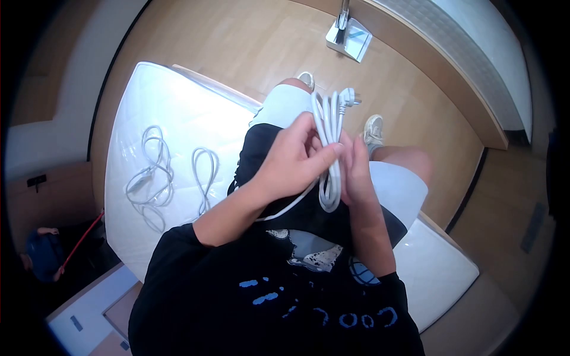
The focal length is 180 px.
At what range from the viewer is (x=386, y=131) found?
81.7 centimetres

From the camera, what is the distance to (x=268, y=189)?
0.759 feet

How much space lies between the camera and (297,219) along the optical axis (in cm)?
36.1

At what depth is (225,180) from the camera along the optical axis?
0.522 m

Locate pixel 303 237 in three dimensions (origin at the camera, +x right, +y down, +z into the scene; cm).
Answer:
(3.6, 11.1, 31.0)

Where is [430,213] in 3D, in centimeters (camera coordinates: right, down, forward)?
(116.8, 30.7, 107.3)

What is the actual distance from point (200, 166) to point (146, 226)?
0.428 meters

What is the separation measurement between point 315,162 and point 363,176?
0.245 feet

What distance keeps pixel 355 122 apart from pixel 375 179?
0.588 metres

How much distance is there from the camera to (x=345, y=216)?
13.70 inches

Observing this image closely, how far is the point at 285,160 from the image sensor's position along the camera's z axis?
215 millimetres

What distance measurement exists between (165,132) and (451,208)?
218.2cm

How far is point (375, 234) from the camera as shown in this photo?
27.3cm

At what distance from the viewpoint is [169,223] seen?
56.2cm

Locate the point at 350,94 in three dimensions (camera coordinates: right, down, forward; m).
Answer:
(0.109, -0.131, 0.263)

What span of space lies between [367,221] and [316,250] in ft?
0.338

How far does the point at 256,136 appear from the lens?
0.388 metres

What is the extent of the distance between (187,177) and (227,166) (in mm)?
141
